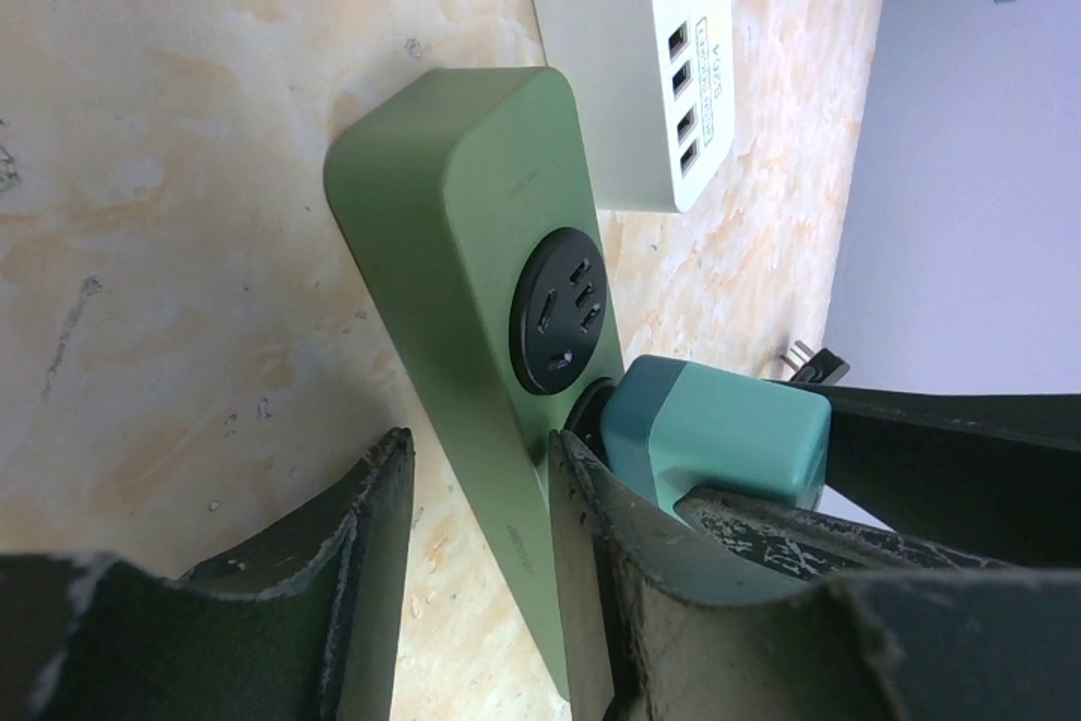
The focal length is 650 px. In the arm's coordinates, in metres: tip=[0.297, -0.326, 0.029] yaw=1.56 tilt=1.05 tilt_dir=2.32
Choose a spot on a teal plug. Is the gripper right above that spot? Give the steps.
Teal plug: pixel (704, 427)
Where the gripper would land: (478, 444)
Gap right in the image ≈ 0.026 m
Gap up in the image ≈ 0.006 m
Image right, in the arm's axes = (cos(yaw), sin(yaw)) = (cos(1.56), sin(1.56)) = (0.011, 1.000)
Image up, in the arm's axes = (-sin(yaw), cos(yaw)) = (-1.000, 0.011)
Move = gap right × image right + gap up × image up = 0.026 × (0.011, 1.000) + 0.006 × (-1.000, 0.011) = (-0.006, 0.026) m
Goal = tip + move = (0.297, -0.326) + (-0.006, 0.026) = (0.291, -0.300) m
Length of the move = √((-0.006)² + 0.026²) = 0.027 m
Lined up (within 0.02 m)? 0.027 ≥ 0.02, so no
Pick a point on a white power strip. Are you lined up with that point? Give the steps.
White power strip: pixel (638, 51)
Where the gripper would land: (478, 444)
Gap right in the image ≈ 0.043 m
Gap up in the image ≈ 0.089 m
Image right, in the arm's axes = (cos(yaw), sin(yaw)) = (cos(1.56), sin(1.56)) = (0.011, 1.000)
Image up, in the arm's axes = (-sin(yaw), cos(yaw)) = (-1.000, 0.011)
Move = gap right × image right + gap up × image up = 0.043 × (0.011, 1.000) + 0.089 × (-1.000, 0.011) = (-0.089, 0.044) m
Goal = tip + move = (0.297, -0.326) + (-0.089, 0.044) = (0.208, -0.282) m
Length of the move = √((-0.089)² + 0.044²) = 0.099 m
Lined up (within 0.02 m)? 0.099 ≥ 0.02, so no
